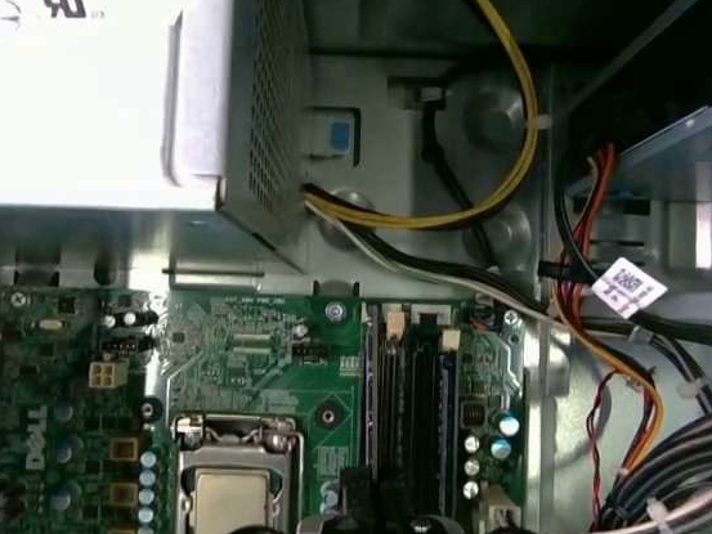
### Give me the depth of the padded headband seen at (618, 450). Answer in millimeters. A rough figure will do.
not in the image

### The power supply seen at (76, 90) is how far from the camera in millimeters? A rough figure will do.
72

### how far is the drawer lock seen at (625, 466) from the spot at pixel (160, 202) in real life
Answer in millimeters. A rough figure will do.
not found

### At which pixel can you see the processor socket, and how far away, in millimeters?
(236, 490), 199 mm

### How far is the spot at pixel (283, 173) from the spot at pixel (131, 232) in millimeters? A rough figure will do.
50

